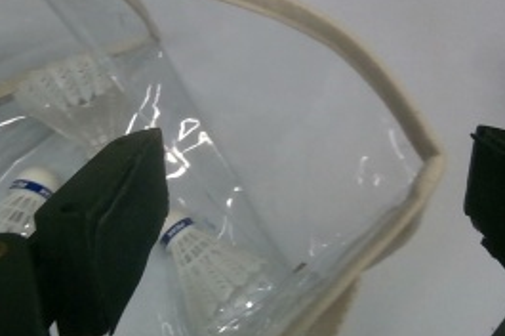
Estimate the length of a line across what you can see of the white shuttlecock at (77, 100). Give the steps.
Real size ≈ 4.6 cm
Edge pixels: (55, 131), (103, 66)
Apparent size = sqrt((103 - 55)^2 + (131 - 66)^2) = 81 px
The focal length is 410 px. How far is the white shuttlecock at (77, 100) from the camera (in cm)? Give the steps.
Depth = focal length * real size / apparent size = 410 * 4.6 / 81 = 23.3 cm
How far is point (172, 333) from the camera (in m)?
0.274
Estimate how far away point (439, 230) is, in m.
0.371
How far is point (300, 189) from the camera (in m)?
0.339
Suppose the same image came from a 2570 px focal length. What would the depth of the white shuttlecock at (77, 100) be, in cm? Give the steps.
Depth = focal length * real size / apparent size = 2570 * 4.6 / 81 = 146.0 cm
